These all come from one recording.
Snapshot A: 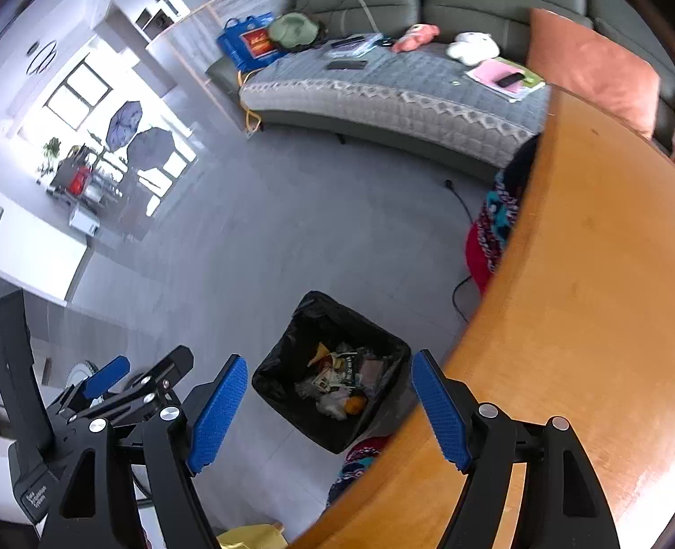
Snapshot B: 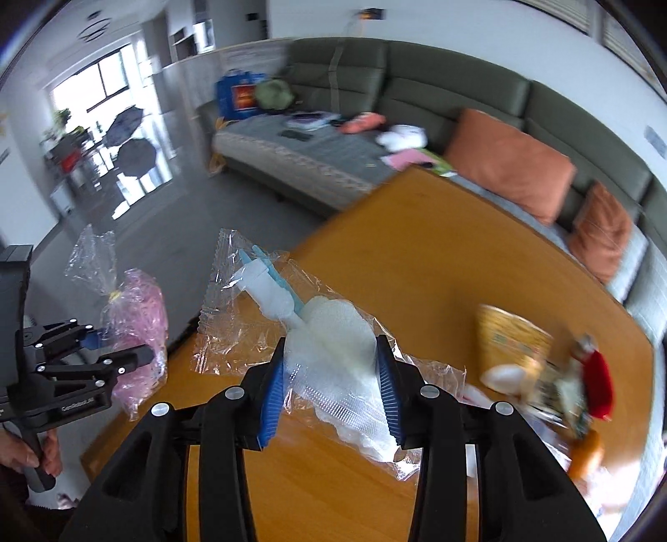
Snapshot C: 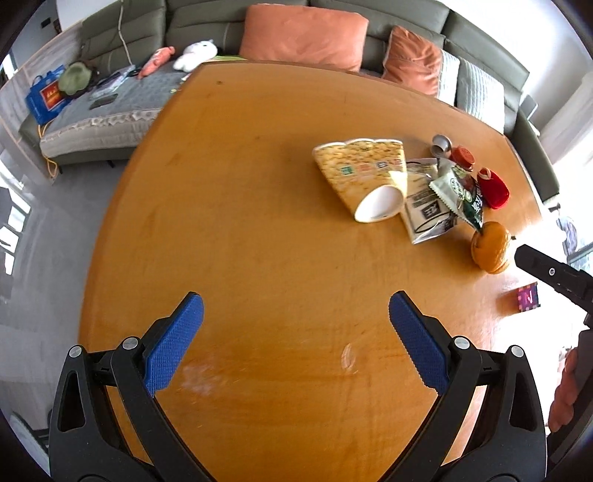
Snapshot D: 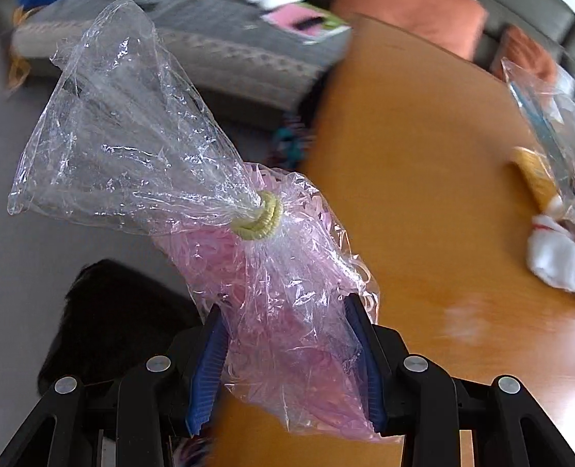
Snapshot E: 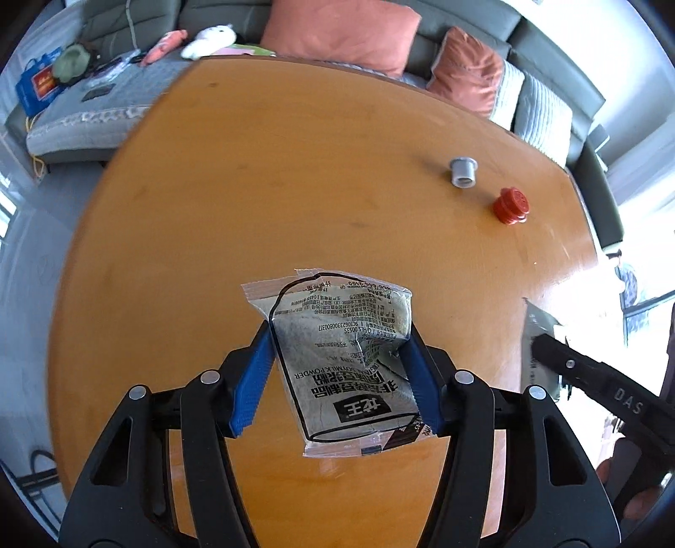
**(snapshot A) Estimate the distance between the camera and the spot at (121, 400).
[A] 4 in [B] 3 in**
A

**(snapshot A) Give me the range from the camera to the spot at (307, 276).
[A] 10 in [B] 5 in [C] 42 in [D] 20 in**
C

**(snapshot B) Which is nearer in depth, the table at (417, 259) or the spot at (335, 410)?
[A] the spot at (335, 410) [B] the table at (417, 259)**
A

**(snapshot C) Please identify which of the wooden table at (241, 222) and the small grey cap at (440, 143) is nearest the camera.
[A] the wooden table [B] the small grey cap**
A

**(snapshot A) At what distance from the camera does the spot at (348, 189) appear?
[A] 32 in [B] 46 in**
B

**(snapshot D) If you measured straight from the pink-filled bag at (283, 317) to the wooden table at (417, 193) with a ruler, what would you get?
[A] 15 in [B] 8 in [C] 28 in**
B

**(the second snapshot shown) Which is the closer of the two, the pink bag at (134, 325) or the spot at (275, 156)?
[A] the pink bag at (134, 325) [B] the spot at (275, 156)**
A

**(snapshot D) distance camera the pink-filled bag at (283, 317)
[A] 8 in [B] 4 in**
B

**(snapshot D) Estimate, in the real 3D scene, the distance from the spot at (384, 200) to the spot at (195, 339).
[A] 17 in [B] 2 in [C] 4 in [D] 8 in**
D

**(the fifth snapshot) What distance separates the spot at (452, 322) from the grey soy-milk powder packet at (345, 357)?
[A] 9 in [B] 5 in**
B

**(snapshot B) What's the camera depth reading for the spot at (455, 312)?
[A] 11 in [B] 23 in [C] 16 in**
A

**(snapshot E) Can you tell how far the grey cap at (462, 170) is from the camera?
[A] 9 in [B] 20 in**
A

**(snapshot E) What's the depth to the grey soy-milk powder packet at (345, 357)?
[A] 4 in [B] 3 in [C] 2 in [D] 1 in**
A

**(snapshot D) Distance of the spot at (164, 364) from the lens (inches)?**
3 in

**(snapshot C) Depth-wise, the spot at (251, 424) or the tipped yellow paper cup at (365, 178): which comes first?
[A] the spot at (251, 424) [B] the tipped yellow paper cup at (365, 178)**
A

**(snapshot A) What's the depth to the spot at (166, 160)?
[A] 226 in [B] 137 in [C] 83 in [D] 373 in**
C

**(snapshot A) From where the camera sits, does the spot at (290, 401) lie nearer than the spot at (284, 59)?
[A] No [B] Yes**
B

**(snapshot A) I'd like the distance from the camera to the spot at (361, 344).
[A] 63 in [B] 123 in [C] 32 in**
C

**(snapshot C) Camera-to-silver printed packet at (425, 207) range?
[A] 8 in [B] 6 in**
A

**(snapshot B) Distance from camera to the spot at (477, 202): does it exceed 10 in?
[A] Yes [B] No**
A

